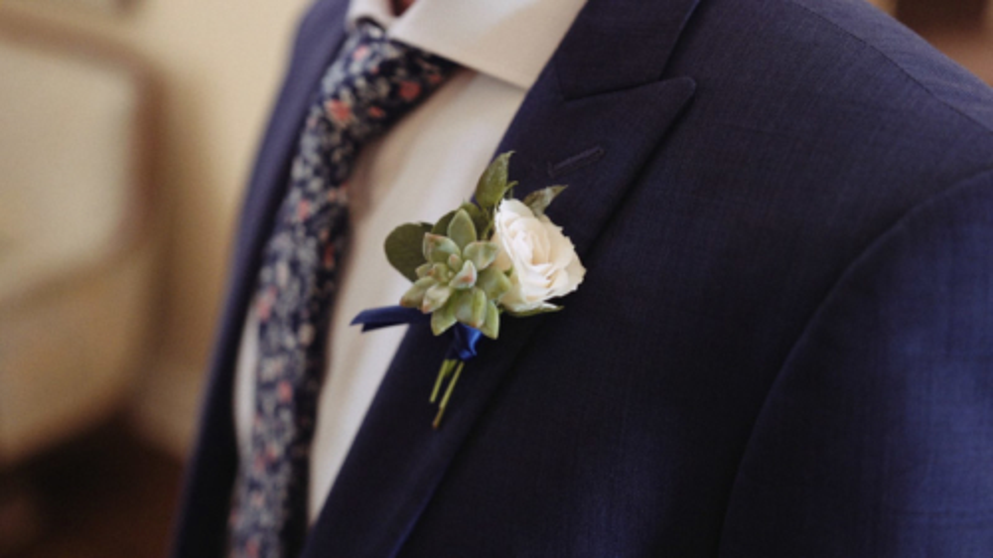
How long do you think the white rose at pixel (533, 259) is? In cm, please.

about 4.5 centimetres

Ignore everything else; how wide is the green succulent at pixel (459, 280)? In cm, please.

about 4.2 centimetres

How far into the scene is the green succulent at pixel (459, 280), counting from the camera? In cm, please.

about 39.1 centimetres

